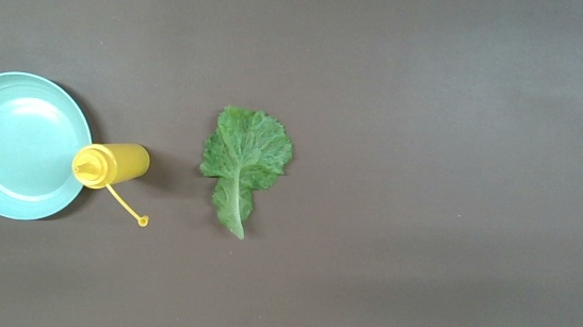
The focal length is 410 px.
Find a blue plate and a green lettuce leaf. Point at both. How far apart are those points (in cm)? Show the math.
Blue plate: pixel (17, 130), depth: about 56.7 cm
Green lettuce leaf: pixel (247, 151), depth: about 54.8 cm
Offset across the image: about 32.0 cm
Depth offset = 56.7 - 54.8 = 1.9 cm
Total distance = sqrt(offset across the image^2 + depth offset^2) = sqrt(32.0^2 + 1.9^2) = 32.1 cm
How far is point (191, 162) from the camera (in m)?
0.57
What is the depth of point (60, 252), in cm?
59.6
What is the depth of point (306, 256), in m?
0.59
